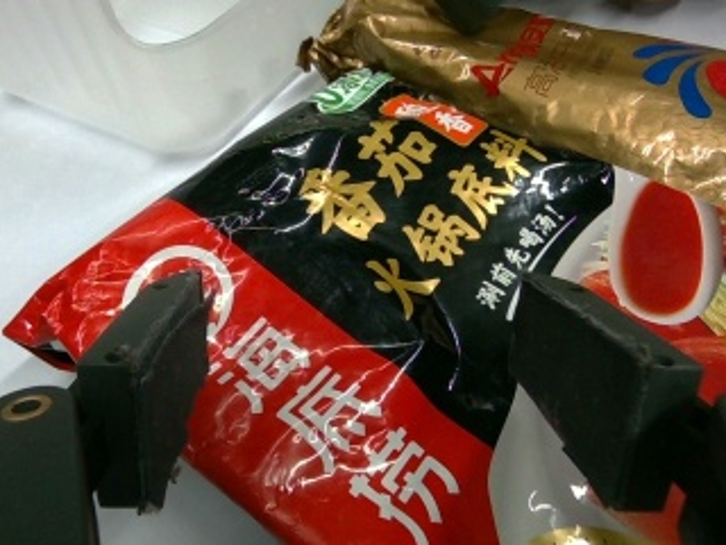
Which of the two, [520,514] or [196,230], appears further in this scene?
[196,230]

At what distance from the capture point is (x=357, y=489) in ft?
0.310

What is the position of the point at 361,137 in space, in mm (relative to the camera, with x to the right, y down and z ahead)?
(-1, -40, 148)

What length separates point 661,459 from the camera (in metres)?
0.071

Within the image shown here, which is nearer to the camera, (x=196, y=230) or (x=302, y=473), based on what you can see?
(x=302, y=473)

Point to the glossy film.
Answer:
(370, 330)

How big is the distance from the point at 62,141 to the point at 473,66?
0.560ft

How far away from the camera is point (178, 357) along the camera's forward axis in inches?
2.80

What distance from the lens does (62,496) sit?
0.040 metres

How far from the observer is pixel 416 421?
0.106 metres

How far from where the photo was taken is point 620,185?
0.152 meters

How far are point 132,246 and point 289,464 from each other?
0.067 meters

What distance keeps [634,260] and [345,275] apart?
7.7cm

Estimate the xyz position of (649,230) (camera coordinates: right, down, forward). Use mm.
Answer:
(78, -11, 141)

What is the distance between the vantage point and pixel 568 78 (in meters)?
0.173

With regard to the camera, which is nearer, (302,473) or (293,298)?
(302,473)

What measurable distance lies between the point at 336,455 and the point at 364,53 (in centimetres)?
16.3

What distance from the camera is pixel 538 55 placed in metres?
0.178
